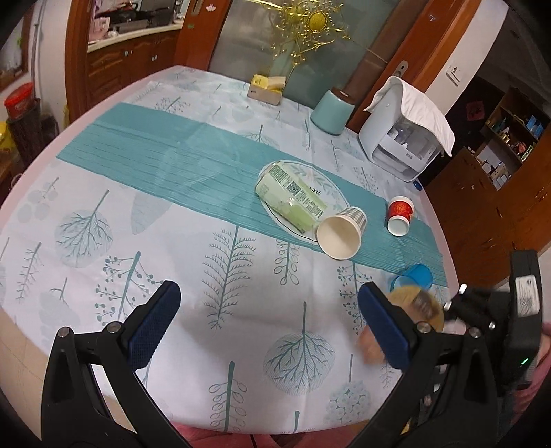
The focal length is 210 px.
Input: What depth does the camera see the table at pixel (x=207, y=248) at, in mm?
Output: approximately 268 millimeters
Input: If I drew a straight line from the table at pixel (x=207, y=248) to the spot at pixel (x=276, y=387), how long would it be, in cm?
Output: approximately 20.0 centimeters
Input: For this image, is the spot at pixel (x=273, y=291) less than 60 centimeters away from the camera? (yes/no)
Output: yes
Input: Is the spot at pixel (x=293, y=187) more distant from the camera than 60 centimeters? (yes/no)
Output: no
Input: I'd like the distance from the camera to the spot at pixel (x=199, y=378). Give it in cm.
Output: approximately 17.0 centimeters
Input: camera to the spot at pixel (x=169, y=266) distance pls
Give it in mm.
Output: approximately 234 millimeters
